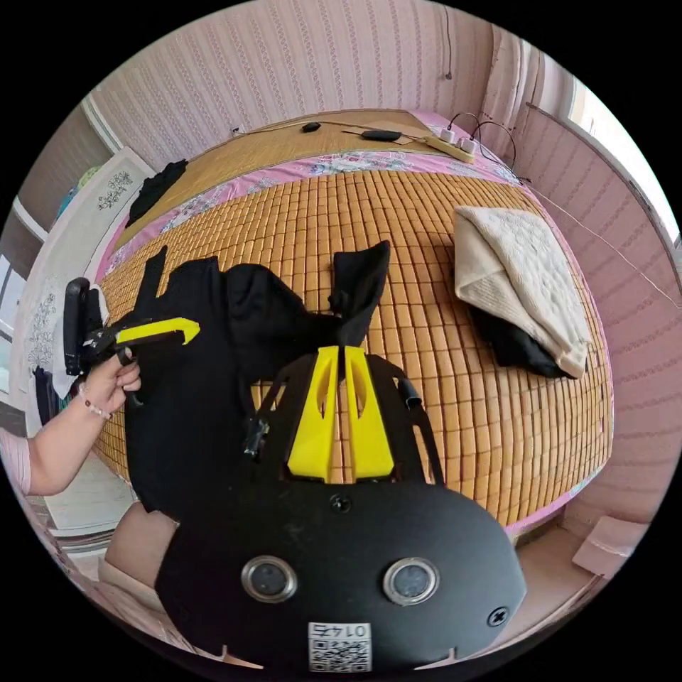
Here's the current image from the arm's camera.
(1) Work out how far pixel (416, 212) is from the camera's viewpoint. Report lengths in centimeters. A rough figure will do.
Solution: 34 cm
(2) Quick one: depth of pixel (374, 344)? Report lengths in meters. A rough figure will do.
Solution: 0.28 m
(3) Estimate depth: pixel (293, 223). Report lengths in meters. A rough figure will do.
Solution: 0.36 m
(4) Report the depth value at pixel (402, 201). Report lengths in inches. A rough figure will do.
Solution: 14 in
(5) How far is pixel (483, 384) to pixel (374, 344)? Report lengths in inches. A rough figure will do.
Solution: 7 in
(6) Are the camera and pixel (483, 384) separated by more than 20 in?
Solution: no
